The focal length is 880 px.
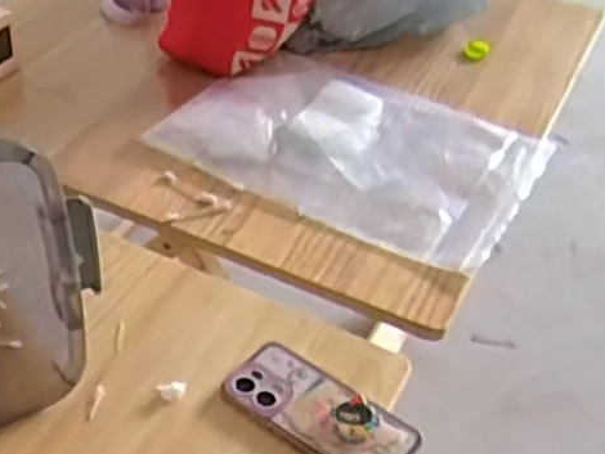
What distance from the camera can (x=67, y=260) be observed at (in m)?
0.657

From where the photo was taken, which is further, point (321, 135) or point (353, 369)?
point (321, 135)

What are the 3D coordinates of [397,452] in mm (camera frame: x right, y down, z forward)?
(77, 184, 718)

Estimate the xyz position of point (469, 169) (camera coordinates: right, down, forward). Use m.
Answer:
(0.190, -0.064, 1.065)

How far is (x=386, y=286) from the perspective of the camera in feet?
2.965

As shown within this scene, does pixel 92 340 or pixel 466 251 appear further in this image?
pixel 466 251

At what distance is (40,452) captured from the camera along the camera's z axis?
67.8 cm

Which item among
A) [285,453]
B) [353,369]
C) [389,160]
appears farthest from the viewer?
[389,160]

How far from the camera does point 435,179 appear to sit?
3.454 feet

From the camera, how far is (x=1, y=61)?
1.114m

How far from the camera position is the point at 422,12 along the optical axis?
4.246 ft

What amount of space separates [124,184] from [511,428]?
0.898 metres

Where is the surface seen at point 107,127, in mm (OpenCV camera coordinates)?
(-235, -119, 1058)

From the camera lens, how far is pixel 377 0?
1.295 meters

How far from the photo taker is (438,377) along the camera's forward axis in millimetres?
1639

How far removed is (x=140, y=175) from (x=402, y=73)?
1.417ft

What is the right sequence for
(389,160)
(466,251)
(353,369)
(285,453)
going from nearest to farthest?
(285,453) < (353,369) < (466,251) < (389,160)

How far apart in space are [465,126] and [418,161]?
90 mm

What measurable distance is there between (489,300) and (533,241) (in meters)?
0.175

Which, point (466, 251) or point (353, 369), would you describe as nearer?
point (353, 369)

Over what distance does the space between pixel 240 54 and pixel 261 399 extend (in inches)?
22.08

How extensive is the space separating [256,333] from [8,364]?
0.733ft

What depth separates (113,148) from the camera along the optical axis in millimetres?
1028
